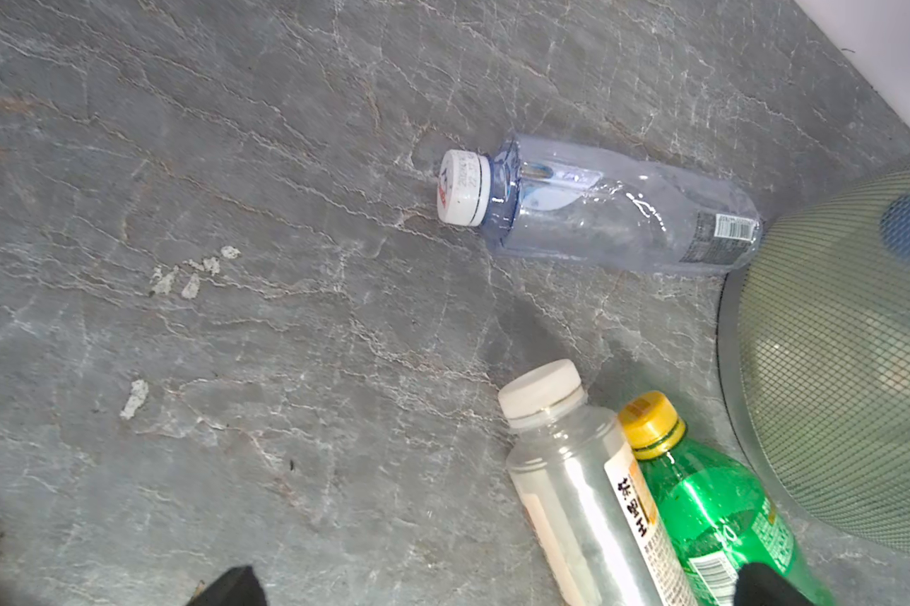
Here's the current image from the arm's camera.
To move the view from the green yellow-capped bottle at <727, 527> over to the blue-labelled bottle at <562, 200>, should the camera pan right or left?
left
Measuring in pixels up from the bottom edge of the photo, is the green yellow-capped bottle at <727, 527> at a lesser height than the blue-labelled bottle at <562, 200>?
yes
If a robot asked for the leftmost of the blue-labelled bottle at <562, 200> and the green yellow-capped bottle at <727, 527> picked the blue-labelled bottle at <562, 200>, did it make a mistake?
no
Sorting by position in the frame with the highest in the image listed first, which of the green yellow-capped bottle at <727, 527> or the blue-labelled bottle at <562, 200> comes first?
the blue-labelled bottle
